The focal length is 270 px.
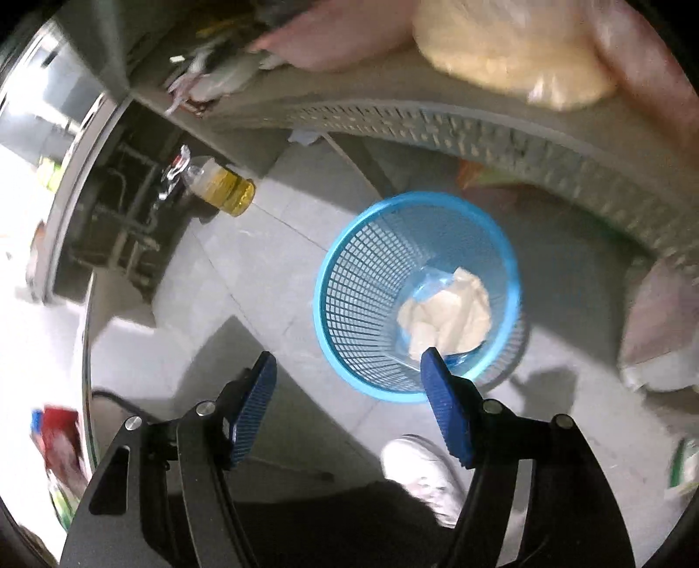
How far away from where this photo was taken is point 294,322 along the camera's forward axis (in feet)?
2.141

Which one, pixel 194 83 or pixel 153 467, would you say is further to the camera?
pixel 194 83

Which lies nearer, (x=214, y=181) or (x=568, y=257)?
(x=568, y=257)

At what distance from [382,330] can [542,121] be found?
0.376 meters

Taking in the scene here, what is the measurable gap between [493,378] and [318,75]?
0.518 metres

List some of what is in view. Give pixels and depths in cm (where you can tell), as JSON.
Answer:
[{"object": "crumpled cream paper wad", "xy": [450, 316], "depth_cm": 35.6}, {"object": "clear plastic container", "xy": [420, 289]}]

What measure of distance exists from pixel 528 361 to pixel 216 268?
1023 mm

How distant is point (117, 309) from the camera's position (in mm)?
1057

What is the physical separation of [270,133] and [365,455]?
1.058 meters

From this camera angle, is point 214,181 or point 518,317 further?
point 214,181

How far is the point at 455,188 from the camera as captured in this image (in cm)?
50.9

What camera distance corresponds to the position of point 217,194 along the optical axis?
0.879m

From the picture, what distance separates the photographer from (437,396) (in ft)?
0.312

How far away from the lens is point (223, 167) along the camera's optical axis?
86.4 cm

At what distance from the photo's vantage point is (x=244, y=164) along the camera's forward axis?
0.878m

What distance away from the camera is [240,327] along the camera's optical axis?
30.30 inches

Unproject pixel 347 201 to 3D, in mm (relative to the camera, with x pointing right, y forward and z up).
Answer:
(1, 677, 228)

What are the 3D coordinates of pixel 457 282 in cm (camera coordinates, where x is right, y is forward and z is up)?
(15.5, 35.5, 1.0)
